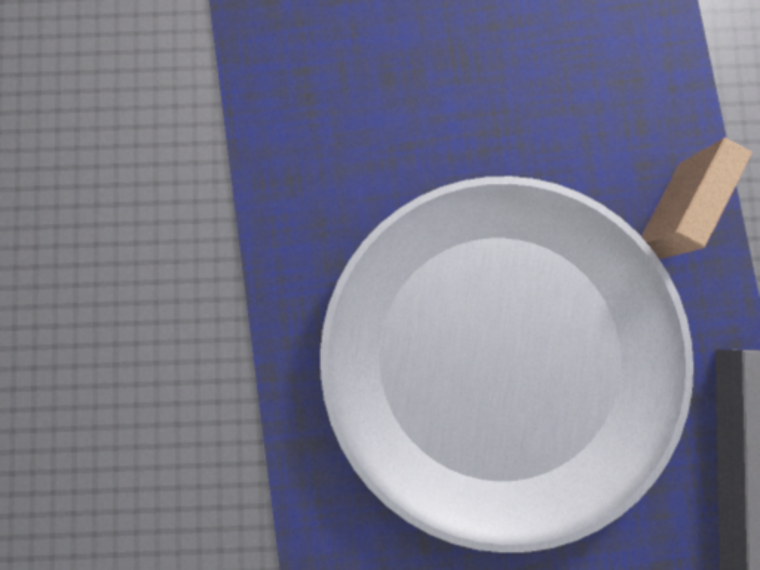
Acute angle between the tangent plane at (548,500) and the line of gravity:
63 deg
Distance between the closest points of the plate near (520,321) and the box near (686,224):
0.005m
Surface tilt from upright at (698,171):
0 deg
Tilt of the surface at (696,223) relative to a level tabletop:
0 deg
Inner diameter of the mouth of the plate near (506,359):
0.185m
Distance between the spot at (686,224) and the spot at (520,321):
0.094m
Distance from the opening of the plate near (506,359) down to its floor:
0.016m
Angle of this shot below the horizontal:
85 deg
